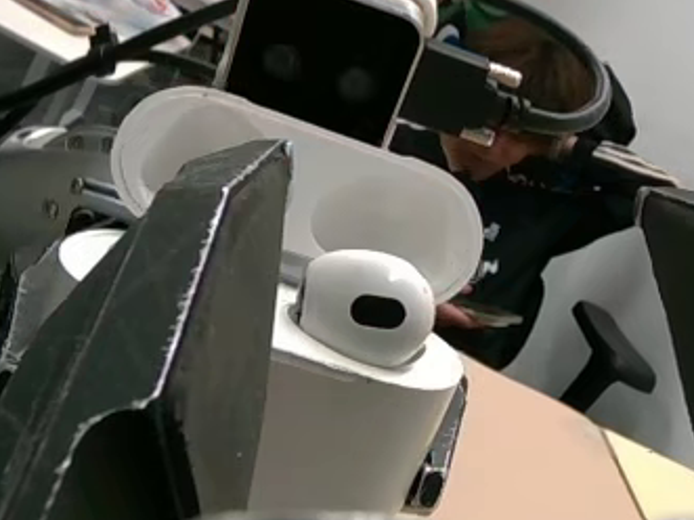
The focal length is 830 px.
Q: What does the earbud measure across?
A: ~2.3 centimeters.
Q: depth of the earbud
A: ~14.1 centimeters.
